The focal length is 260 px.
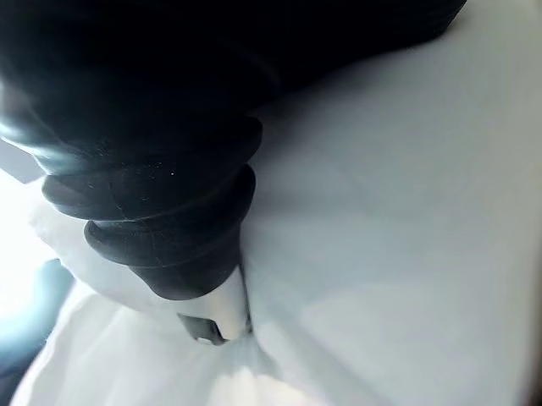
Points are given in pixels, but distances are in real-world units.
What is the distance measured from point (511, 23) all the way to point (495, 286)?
91mm

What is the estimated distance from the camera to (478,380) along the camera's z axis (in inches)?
2.64

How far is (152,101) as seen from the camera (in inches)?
2.46

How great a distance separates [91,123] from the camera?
60mm

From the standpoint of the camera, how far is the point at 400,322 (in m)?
0.05

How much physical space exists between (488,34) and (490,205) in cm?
6.6

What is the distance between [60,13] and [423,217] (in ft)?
0.27

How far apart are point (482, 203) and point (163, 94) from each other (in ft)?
0.29

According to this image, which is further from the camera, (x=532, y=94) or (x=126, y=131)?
(x=532, y=94)

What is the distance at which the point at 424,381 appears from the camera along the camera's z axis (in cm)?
6.2

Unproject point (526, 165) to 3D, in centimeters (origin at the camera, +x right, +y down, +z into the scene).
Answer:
(9.2, -1.7, 8.9)

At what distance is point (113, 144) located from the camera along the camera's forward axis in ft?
0.21

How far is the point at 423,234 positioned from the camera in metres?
0.05

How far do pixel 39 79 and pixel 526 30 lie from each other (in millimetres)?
146

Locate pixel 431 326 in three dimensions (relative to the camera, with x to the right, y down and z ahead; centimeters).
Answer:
(3.8, 2.6, 5.9)

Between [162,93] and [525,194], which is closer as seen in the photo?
[162,93]

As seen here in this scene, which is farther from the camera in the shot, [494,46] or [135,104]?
[494,46]

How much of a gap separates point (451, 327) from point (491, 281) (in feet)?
0.05

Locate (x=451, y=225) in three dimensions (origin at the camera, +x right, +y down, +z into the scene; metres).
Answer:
(0.047, 0.003, 0.065)

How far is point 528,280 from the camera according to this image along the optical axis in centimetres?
6.6

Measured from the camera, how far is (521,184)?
0.295 feet
